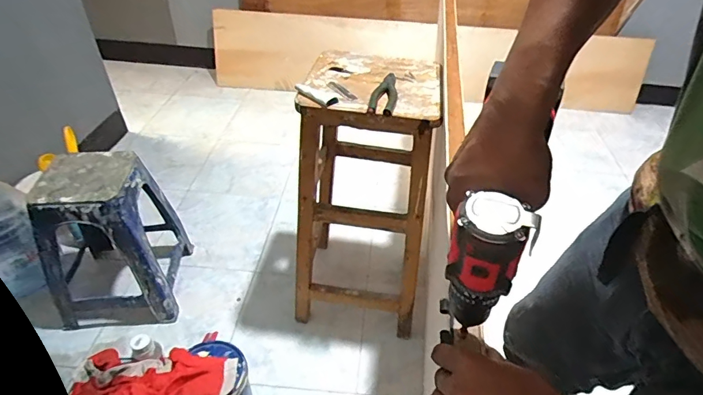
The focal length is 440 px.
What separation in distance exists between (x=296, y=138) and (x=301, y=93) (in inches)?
52.02

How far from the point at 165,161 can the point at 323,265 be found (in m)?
0.957

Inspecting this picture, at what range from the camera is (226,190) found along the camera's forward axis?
6.264 feet

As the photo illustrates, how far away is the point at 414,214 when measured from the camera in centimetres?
107.7

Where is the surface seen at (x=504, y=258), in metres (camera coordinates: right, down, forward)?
(0.116, 0.045, 0.326)

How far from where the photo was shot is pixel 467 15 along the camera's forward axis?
2.400 meters

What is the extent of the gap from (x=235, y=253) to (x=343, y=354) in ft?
1.983

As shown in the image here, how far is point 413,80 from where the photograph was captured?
1.046 meters

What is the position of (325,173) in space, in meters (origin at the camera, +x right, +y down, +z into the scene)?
(-0.078, -0.073, 1.343)

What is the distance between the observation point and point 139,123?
7.579 feet

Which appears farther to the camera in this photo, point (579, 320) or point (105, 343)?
point (105, 343)

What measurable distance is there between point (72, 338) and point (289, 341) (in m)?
0.652

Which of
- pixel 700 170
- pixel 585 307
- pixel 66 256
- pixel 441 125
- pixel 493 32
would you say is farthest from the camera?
pixel 493 32

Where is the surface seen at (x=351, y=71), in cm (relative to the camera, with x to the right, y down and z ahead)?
(0.1, -31.3, 108.6)

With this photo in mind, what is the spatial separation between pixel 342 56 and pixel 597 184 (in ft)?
5.144

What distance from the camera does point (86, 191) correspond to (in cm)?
116.8

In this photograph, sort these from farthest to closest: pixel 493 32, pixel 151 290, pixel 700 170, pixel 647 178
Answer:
pixel 493 32, pixel 151 290, pixel 647 178, pixel 700 170

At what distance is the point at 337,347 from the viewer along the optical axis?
133.6cm

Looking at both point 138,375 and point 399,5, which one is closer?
point 138,375

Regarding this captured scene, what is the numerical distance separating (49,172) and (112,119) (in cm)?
109.1

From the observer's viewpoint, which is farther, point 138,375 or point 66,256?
point 66,256

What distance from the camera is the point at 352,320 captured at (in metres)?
1.439

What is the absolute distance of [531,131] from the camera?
337mm
